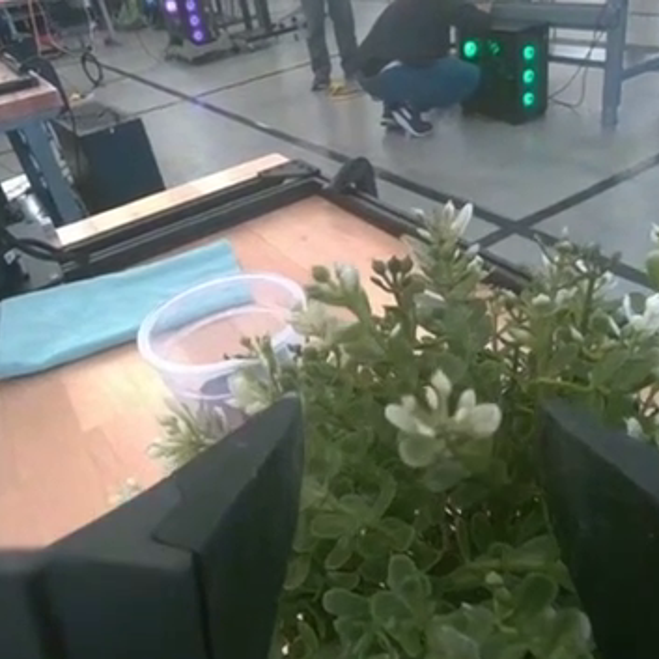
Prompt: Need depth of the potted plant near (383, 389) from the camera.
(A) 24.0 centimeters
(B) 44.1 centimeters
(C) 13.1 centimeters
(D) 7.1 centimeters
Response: (C)

